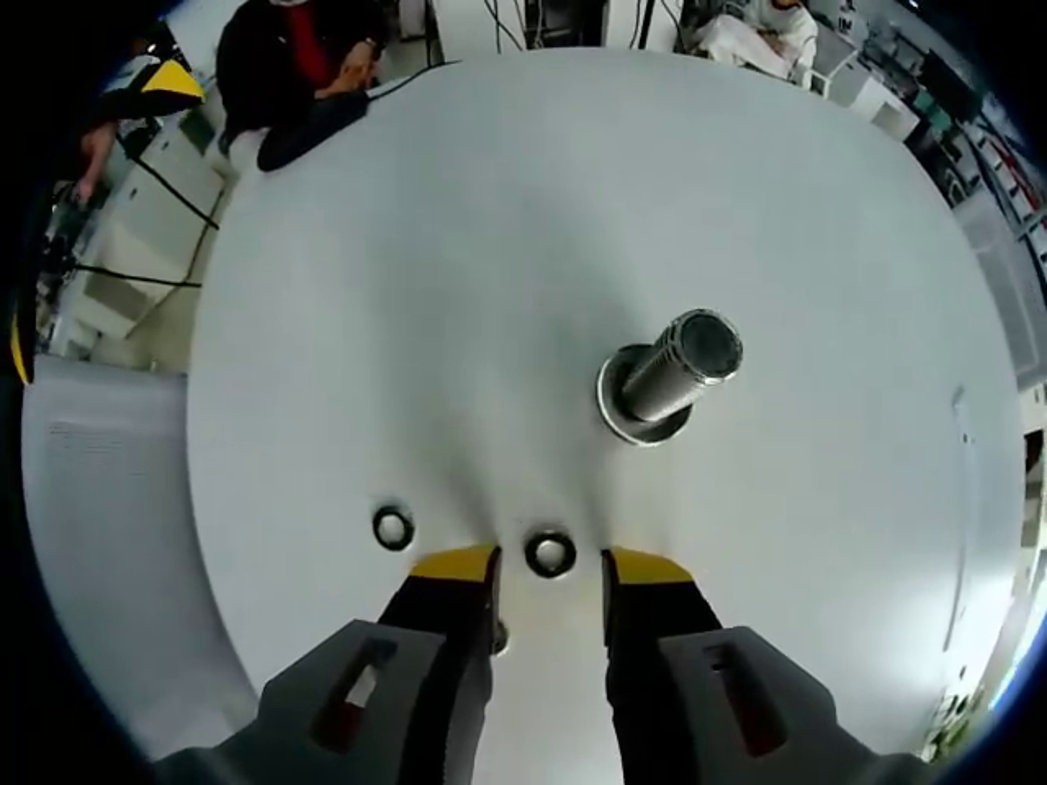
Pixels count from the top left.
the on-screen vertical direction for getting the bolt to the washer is down
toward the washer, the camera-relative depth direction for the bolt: farther
